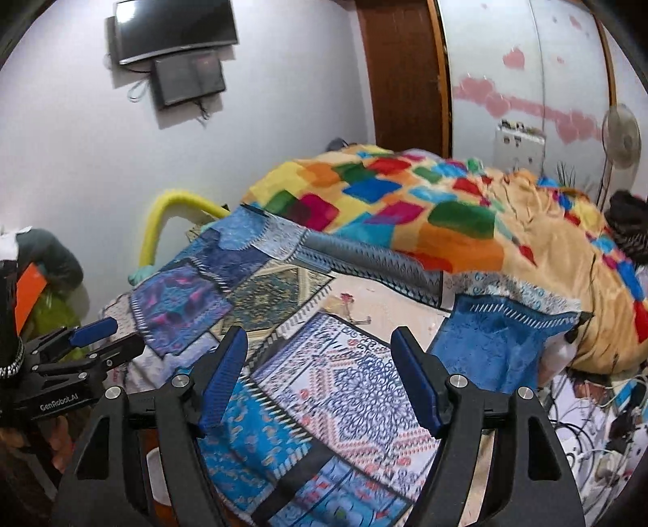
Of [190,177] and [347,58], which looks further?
[347,58]

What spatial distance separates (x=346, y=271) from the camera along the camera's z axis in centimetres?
57.4

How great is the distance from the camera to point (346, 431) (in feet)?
0.859

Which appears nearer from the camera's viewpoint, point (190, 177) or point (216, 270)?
point (216, 270)

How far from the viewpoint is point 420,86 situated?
73.89 inches

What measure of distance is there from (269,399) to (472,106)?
210.0 cm

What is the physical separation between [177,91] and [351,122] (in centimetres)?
188.3

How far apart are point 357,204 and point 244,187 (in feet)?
3.441

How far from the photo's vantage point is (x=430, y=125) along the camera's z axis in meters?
2.093

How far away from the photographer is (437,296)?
0.443 m

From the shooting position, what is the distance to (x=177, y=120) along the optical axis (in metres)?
0.977

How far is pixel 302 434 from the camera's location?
0.876 feet

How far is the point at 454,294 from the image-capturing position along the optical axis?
0.415 metres

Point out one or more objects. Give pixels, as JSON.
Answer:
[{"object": "white bowl", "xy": [156, 474]}]

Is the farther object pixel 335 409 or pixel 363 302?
pixel 363 302

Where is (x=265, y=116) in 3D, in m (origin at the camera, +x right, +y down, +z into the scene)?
(-0.336, -1.012, 1.427)

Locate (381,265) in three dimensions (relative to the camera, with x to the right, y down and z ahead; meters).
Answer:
(0.135, -0.005, 0.510)

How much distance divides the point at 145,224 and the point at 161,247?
0.158 metres
